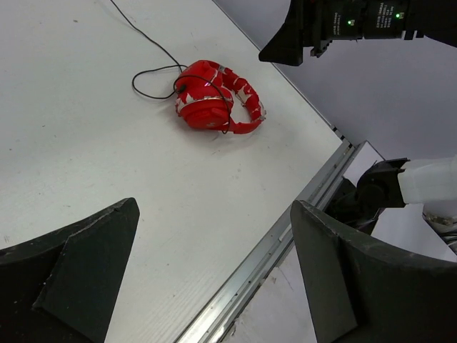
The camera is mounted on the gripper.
**how much further does the gripper need to advance to be level with the headphones**
In the gripper's forward direction, the gap from the tips to the headphones measures 26.9 cm.

**Which side of the fingers is the headphones on, and how far over?**
The left/right gap between the gripper fingers and the headphones measures 2.2 cm to the left.

